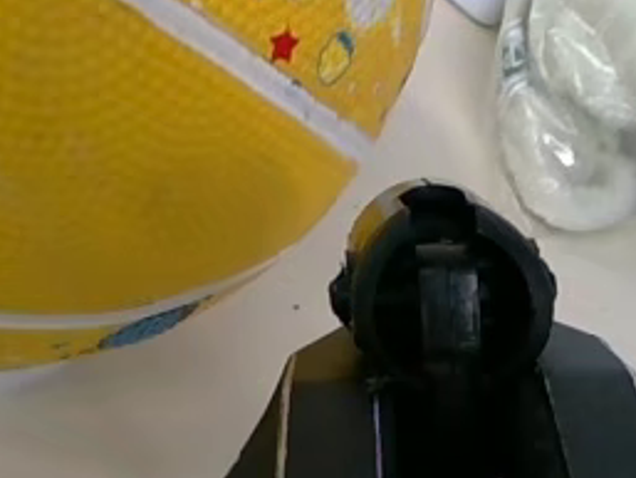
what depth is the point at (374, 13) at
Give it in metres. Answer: 0.143
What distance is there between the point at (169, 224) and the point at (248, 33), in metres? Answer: 0.028
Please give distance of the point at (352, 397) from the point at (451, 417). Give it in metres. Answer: 0.009
